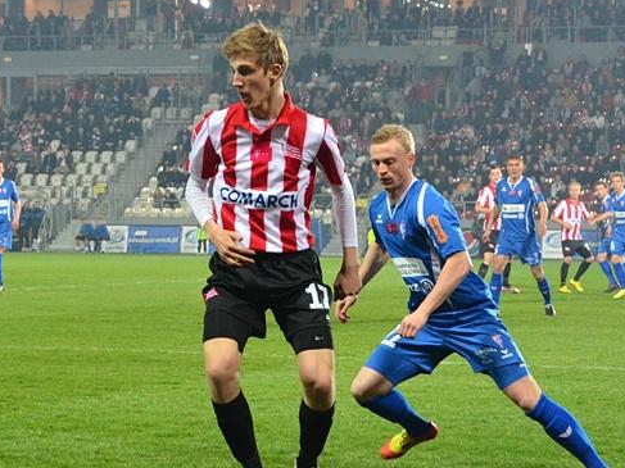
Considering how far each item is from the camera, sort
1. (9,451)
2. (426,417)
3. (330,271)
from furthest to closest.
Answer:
1. (330,271)
2. (426,417)
3. (9,451)

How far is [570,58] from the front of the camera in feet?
183

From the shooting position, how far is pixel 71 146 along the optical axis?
5709cm

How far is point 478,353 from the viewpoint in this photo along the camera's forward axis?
7.56 meters

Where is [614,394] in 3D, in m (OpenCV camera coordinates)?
(2.43, 1.29, 11.24)

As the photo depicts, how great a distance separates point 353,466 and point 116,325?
1047cm

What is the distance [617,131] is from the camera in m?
51.1

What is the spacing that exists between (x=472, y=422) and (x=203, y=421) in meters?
1.87

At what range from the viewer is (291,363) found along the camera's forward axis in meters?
13.7

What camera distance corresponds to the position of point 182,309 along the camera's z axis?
21210 millimetres

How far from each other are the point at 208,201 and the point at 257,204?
1.26 ft

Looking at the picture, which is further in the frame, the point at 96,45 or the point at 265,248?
the point at 96,45

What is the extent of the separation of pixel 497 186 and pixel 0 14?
49017mm

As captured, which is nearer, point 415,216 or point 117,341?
point 415,216

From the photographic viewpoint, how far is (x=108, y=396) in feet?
36.1

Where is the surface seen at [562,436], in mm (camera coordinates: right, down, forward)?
(1331, 1078, 7417)

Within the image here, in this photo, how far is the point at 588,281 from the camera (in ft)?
106

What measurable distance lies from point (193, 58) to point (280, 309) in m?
54.2

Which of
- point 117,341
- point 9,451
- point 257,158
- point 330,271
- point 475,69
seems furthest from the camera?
point 475,69

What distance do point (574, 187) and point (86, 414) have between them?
70.3ft

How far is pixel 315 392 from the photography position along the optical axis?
6.79 metres

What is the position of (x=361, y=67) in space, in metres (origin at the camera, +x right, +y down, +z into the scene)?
(1.99, -6.79, 57.19)

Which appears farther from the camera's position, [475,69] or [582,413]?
[475,69]
